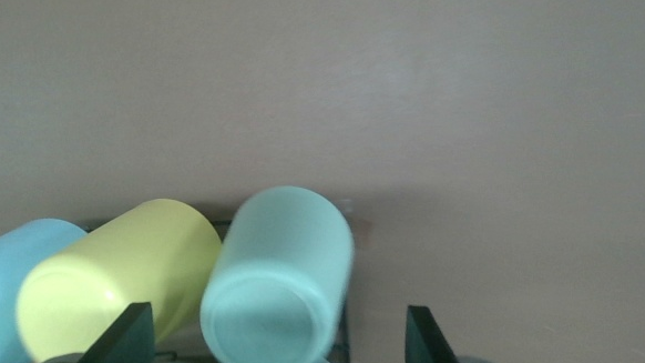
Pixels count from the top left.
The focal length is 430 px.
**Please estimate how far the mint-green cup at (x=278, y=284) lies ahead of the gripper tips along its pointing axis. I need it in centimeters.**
1.3

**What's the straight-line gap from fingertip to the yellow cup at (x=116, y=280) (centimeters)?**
7.7

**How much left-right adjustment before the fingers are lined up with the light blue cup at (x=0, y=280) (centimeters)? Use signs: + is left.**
+13.7

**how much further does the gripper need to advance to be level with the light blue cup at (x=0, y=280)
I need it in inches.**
1.5

